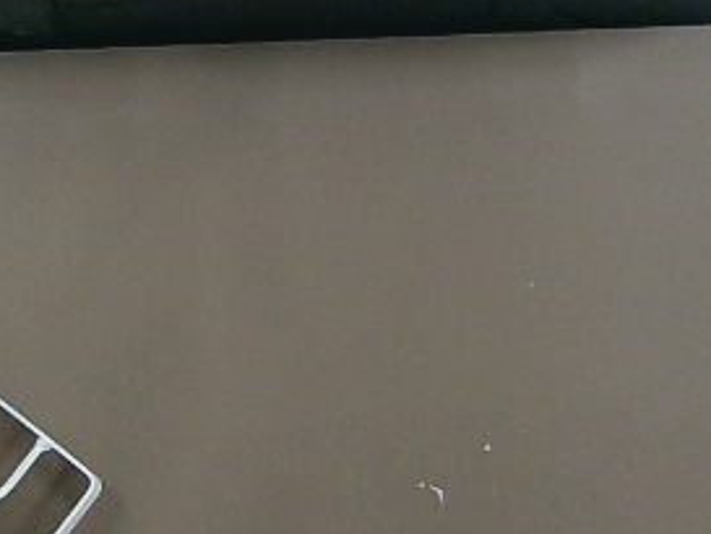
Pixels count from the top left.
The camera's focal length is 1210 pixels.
Operator: How far away from the viewer does the spot at pixel (x=269, y=451) sit? Use cm. Round it.
Robot: 47 cm.
Operator: What's the distance from my viewpoint to the spot at pixel (x=641, y=376)? Use cm. Round it.
Robot: 48 cm.
Operator: Need depth of the spot at pixel (x=58, y=303) from the camera. Use cm. Round it.
Robot: 48 cm.
Operator: Please report the distance between the lens and the spot at pixel (x=618, y=212). Use cm. Round it.
Robot: 50 cm.
Operator: How far is the spot at pixel (x=709, y=381) from me, looking through this camera? Use cm. Round it.
Robot: 48 cm.
